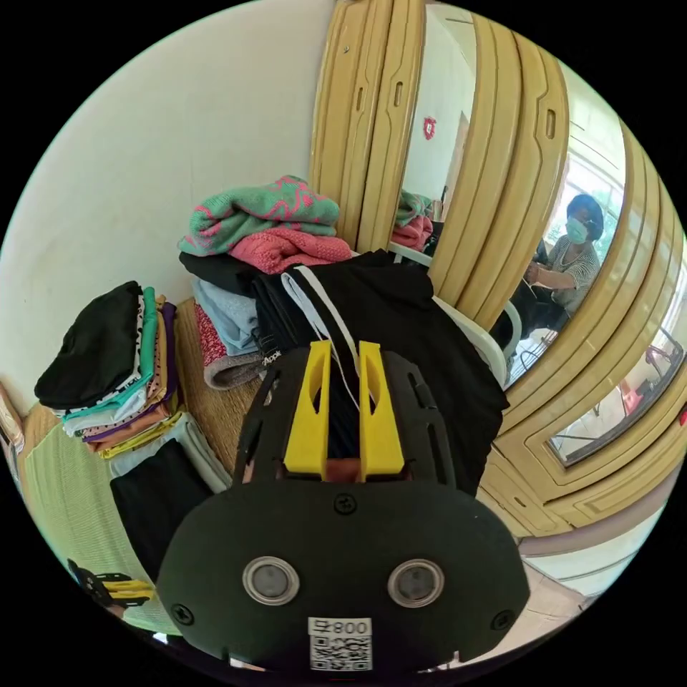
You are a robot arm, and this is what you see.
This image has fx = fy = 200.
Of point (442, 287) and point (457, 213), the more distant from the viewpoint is point (442, 287).
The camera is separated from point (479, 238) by 34.7 centimeters.
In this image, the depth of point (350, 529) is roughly 3.9 centimeters.
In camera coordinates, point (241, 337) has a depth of 33.1 centimeters.
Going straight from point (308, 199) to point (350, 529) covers 45.7 centimeters.
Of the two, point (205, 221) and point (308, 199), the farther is point (308, 199).
